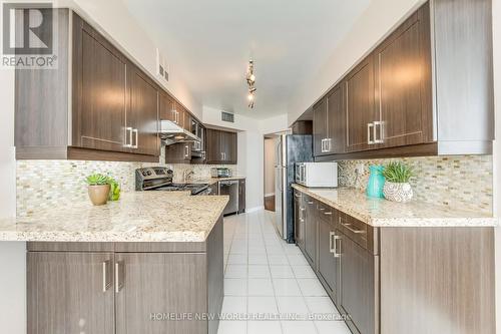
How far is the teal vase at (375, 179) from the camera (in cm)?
213.7
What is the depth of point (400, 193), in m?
1.80
